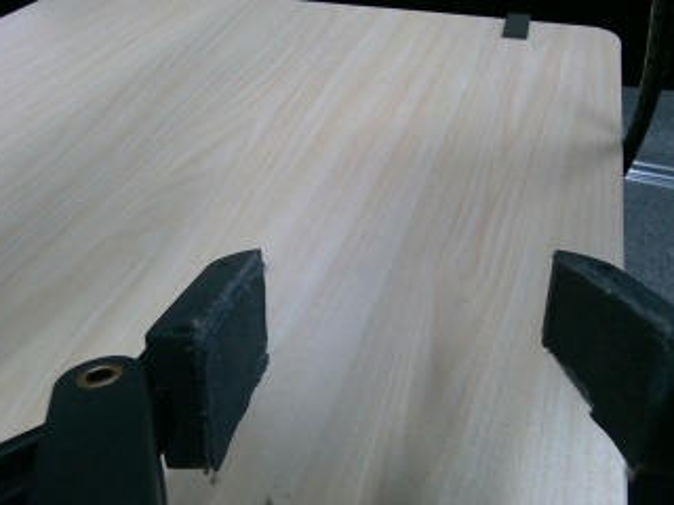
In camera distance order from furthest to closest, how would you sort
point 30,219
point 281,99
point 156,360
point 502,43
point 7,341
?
1. point 502,43
2. point 281,99
3. point 30,219
4. point 7,341
5. point 156,360

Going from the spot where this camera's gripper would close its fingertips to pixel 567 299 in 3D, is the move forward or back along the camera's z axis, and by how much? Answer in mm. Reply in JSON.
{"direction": "back", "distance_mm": 22}

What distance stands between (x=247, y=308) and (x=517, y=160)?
22.8 cm

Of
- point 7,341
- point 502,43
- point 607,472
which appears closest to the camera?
point 607,472

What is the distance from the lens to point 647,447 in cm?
6.9

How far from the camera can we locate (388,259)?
0.227 m

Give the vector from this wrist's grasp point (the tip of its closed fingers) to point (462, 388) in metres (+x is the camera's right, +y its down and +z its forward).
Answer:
(0.033, 0.046, 0.066)

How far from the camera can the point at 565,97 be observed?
0.312 meters

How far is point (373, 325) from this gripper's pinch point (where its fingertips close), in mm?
93

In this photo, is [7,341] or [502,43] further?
[502,43]

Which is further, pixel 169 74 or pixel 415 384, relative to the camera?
pixel 169 74

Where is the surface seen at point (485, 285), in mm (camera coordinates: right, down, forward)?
(70, 15, 211)

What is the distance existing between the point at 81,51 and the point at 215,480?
1.350ft

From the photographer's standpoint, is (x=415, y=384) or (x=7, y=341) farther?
(x=7, y=341)

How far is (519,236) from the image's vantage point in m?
0.229

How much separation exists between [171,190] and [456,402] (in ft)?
0.663

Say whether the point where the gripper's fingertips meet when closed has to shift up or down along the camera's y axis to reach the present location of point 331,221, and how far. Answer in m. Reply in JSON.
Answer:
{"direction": "up", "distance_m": 0.024}

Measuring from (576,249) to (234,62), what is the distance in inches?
12.05

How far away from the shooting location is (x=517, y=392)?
0.175 meters

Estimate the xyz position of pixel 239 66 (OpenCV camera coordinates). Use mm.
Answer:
(-80, -154, 382)

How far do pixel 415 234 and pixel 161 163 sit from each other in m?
0.171

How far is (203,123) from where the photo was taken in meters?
0.327

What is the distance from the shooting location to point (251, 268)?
9.7 cm

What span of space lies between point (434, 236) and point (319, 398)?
0.337ft

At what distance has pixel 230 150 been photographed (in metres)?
0.302

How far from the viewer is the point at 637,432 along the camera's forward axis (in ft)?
0.230

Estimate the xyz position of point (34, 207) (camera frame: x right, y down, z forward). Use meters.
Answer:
(-0.176, -0.027, 0.278)
